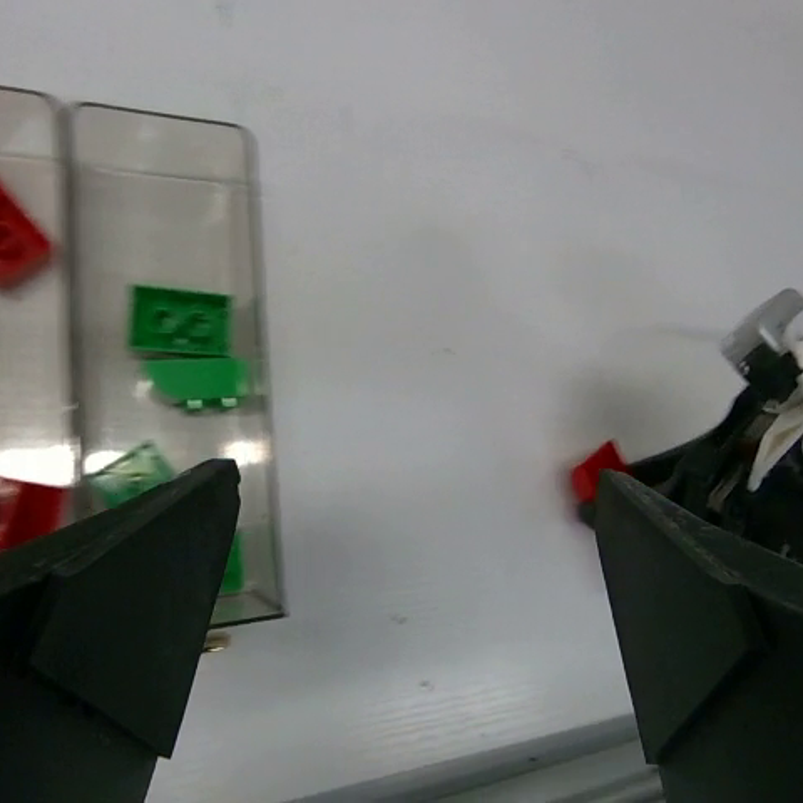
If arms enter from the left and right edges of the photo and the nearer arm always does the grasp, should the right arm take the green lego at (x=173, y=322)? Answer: no
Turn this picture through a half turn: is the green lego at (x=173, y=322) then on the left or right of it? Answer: right
